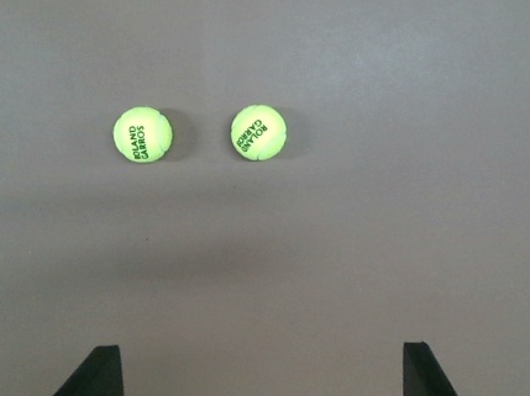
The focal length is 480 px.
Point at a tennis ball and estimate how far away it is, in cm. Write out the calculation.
Location: (257, 126)
Edges: (231, 132), (286, 132)
Span in pixels = 286 - 231 = 55 px
Actual span ≈ 6.5 cm
Depth = focal length · actual span / span in pixels = 480 · 6.5 / 55 = 56.7 cm
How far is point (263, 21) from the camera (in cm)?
60.7
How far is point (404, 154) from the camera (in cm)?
63.5
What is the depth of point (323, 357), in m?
0.676
